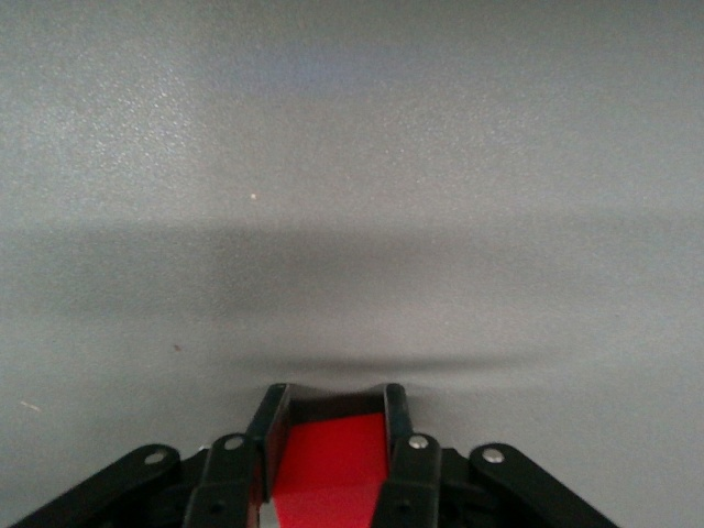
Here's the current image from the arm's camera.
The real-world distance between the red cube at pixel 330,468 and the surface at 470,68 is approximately 130 millimeters.
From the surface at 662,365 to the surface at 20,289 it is 221 millimeters.
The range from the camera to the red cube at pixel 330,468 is 130 millimeters.
